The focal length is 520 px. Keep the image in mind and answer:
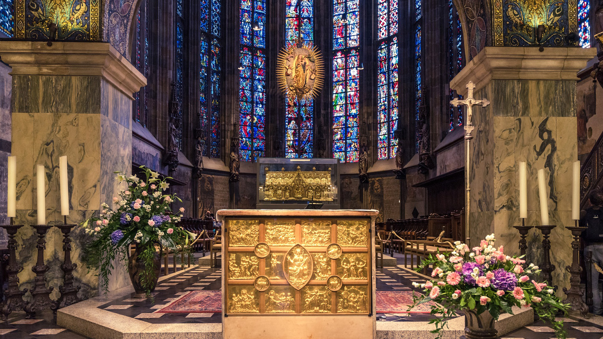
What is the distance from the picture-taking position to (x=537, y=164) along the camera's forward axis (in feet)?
20.3

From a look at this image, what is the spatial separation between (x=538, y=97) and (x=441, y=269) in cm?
394

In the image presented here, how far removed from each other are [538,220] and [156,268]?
4.61 metres

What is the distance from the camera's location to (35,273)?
19.0 feet

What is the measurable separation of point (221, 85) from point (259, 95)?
1974 mm

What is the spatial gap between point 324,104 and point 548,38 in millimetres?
18568

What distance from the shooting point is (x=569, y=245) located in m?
6.06

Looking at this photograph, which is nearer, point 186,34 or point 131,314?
point 131,314

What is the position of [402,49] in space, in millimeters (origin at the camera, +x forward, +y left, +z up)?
(22703, -4427, 5259)

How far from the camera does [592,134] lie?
10.9 meters

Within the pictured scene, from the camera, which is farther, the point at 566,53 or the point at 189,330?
the point at 566,53

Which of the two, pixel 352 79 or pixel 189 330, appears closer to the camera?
pixel 189 330

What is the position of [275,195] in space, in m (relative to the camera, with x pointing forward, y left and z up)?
(12.80, 0.64, -0.64)

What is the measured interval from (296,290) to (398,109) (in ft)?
63.7

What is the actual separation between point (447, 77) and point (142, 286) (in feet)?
53.5

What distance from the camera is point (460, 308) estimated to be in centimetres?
306

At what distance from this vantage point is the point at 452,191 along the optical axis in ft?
56.2

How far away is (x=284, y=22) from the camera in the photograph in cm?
2480

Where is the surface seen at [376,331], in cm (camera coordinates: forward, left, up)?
(435, -63, -136)

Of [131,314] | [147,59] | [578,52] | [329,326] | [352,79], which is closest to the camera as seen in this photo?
[329,326]

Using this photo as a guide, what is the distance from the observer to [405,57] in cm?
2269

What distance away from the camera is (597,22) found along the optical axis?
9.96 m

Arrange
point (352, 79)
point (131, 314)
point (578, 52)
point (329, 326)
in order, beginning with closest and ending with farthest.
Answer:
point (329, 326), point (131, 314), point (578, 52), point (352, 79)
